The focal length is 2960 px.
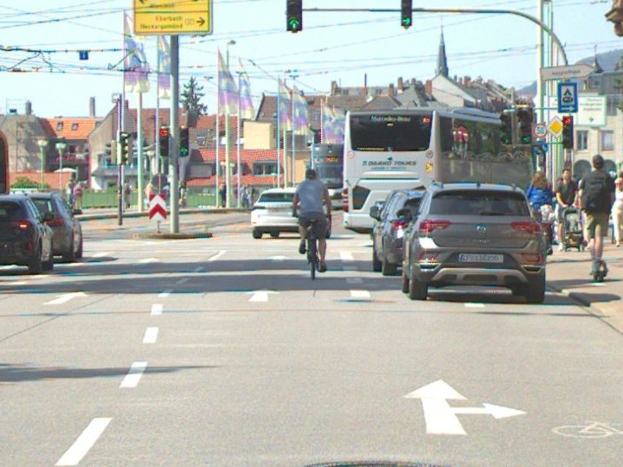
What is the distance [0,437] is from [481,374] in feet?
21.8

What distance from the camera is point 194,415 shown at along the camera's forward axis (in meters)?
18.6

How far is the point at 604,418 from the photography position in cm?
1917

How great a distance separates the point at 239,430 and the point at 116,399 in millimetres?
2462

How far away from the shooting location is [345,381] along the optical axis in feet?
72.5

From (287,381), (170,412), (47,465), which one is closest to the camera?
(47,465)

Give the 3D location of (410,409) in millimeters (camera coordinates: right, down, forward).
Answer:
(653, 1156, 19618)

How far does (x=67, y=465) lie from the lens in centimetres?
1570

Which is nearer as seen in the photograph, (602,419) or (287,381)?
(602,419)

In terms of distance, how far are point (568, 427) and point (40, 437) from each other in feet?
11.0

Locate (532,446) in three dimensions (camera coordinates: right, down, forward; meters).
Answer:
(1.28, 1.22, 17.11)

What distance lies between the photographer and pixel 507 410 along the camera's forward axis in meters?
19.8

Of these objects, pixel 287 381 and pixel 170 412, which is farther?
pixel 287 381

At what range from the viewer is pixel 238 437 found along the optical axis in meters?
17.3

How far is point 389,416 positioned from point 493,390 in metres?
3.19

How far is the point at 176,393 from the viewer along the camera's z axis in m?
20.9

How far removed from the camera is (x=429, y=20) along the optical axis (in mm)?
72625

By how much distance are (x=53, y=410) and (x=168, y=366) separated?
4330 mm

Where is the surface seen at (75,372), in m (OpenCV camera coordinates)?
(-1.83, 1.07, 22.98)

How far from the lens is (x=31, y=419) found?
61.0 ft

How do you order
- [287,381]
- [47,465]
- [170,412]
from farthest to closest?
[287,381]
[170,412]
[47,465]

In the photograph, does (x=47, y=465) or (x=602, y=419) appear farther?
(x=602, y=419)

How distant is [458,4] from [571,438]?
5549 cm
